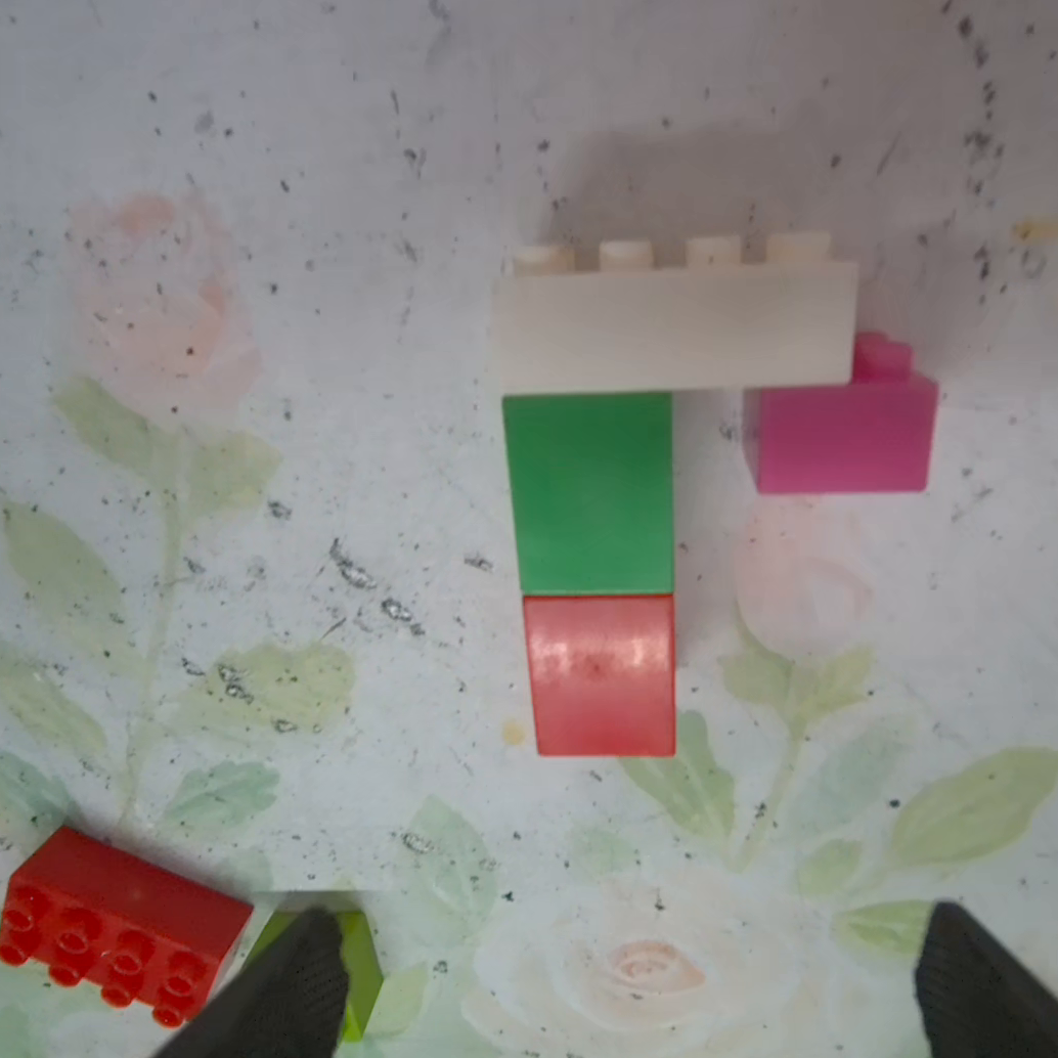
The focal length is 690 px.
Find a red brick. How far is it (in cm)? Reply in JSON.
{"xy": [602, 672], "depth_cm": 14.9}
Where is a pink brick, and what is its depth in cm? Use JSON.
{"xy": [845, 432], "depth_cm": 12.7}
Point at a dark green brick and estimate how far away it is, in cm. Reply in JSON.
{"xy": [587, 492], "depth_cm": 13.4}
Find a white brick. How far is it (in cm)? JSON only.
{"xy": [675, 326], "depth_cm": 12.2}
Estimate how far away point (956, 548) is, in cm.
16.8
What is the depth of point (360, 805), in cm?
20.7
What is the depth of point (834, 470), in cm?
13.0
